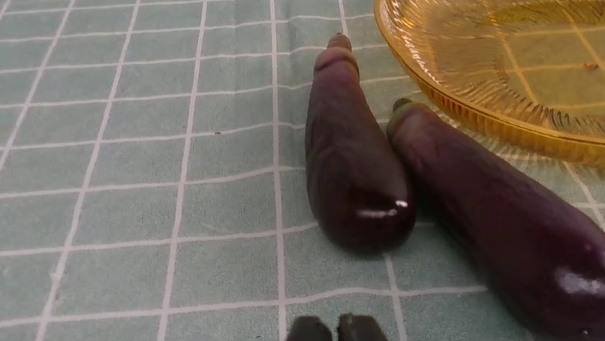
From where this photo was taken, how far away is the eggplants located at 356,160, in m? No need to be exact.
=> around 0.27 m
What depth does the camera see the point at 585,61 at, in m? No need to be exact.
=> around 0.39 m
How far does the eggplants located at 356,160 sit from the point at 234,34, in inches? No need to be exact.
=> around 7 in
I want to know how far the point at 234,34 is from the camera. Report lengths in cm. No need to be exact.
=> around 43 cm
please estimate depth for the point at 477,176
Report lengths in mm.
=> around 263 mm
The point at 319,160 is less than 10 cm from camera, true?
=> no
